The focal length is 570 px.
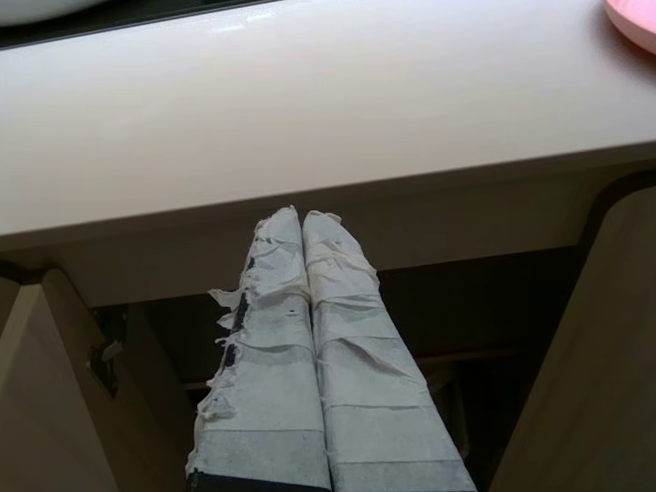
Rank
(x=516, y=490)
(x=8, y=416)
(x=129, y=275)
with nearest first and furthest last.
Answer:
(x=8, y=416), (x=129, y=275), (x=516, y=490)

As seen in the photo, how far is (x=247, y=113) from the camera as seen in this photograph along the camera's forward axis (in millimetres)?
418

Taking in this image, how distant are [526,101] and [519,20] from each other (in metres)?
0.111

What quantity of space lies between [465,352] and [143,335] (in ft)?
1.340

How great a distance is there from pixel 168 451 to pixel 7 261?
12.85 inches

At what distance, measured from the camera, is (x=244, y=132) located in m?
0.401

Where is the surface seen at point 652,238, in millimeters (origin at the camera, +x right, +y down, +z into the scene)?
(233, -5, 440)

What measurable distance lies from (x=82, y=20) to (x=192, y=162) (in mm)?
285

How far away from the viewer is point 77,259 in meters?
0.385

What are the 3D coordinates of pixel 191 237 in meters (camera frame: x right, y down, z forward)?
(-0.093, -0.005, 0.376)

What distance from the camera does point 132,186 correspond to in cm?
37.3

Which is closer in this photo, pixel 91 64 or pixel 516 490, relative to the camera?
pixel 91 64

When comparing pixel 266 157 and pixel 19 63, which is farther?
pixel 19 63

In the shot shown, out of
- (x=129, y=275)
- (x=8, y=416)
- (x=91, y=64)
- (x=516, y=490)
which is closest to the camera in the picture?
(x=8, y=416)

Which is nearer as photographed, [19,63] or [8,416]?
[8,416]

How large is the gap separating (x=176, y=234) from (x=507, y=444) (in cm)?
52.3

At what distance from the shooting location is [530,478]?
0.799 metres

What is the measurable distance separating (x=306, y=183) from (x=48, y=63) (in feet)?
1.025

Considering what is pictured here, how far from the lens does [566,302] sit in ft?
1.609

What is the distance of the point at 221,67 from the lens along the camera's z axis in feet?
1.525

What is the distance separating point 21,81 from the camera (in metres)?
0.483

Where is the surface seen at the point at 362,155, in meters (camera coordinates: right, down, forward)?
(0.021, -0.058, 0.374)

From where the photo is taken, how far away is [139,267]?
1.300 ft
